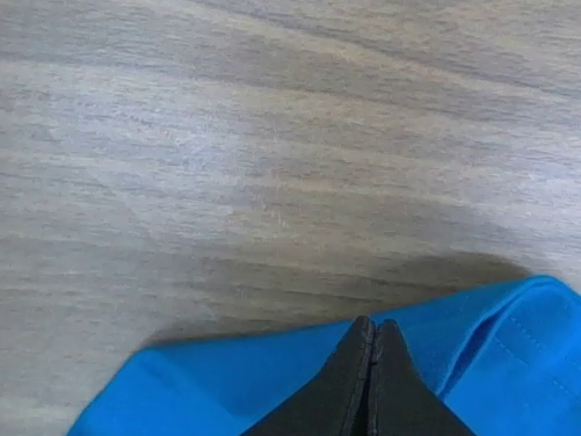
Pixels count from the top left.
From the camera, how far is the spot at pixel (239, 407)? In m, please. 0.185
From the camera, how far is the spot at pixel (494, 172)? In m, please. 0.188
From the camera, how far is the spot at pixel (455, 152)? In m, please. 0.188
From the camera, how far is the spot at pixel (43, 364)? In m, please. 0.195
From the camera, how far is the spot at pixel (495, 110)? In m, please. 0.186
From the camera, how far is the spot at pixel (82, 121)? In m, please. 0.188
